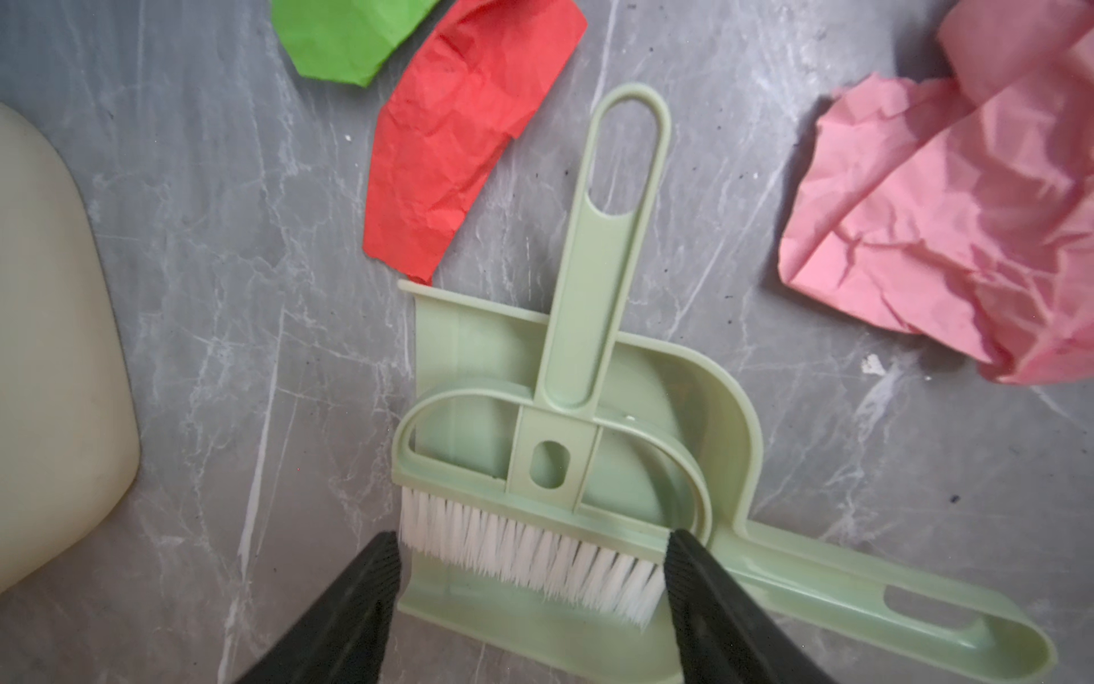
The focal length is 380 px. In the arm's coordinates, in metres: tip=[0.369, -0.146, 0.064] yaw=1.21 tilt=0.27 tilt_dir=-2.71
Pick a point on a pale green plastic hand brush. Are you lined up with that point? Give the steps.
Pale green plastic hand brush: pixel (597, 308)
Spot straight below the gripper: (552, 462)
Offset right in the image ≈ 0.013 m
Offset up in the image ≈ 0.053 m
Image right, in the arm's axes = (cos(yaw), sin(yaw)) = (cos(1.21), sin(1.21)) = (0.353, 0.936)
Image up, in the arm's axes = (-sin(yaw), cos(yaw)) = (-0.936, 0.353)
Move = offset right · image right + offset up · image up = 0.013 · (0.353, 0.936) + 0.053 · (-0.936, 0.353) = (-0.045, 0.031) m
New position = tip + move = (0.369, -0.146) + (-0.045, 0.031) = (0.324, -0.115) m
Length of the move = √((-0.045)² + 0.031²) = 0.055 m
Lined up (within 0.02 m)? 0.055 ≥ 0.02, so no
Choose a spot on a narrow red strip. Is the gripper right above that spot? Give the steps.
Narrow red strip: pixel (468, 118)
Spot straight below the gripper: (552, 462)
Offset right in the image ≈ -0.026 m
Offset up in the image ≈ 0.099 m
Image right, in the arm's axes = (cos(yaw), sin(yaw)) = (cos(1.21), sin(1.21)) = (0.353, 0.936)
Image up, in the arm's axes = (-sin(yaw), cos(yaw)) = (-0.936, 0.353)
Move = offset right · image right + offset up · image up = -0.026 · (0.353, 0.936) + 0.099 · (-0.936, 0.353) = (-0.102, 0.011) m
New position = tip + move = (0.369, -0.146) + (-0.102, 0.011) = (0.267, -0.135) m
Length of the move = √((-0.102)² + 0.011²) = 0.103 m
Lined up (within 0.02 m)? 0.103 ≥ 0.02, so no
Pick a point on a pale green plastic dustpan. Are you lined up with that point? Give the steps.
Pale green plastic dustpan: pixel (734, 415)
Spot straight below the gripper: (552, 462)
Offset right in the image ≈ 0.053 m
Offset up in the image ≈ 0.023 m
Image right, in the arm's axes = (cos(yaw), sin(yaw)) = (cos(1.21), sin(1.21)) = (0.353, 0.936)
Image up, in the arm's axes = (-sin(yaw), cos(yaw)) = (-0.936, 0.353)
Move = offset right · image right + offset up · image up = 0.053 · (0.353, 0.936) + 0.023 · (-0.936, 0.353) = (-0.003, 0.058) m
New position = tip + move = (0.369, -0.146) + (-0.003, 0.058) = (0.366, -0.088) m
Length of the move = √((-0.003)² + 0.058²) = 0.058 m
Lined up (within 0.02 m)? 0.058 ≥ 0.02, so no
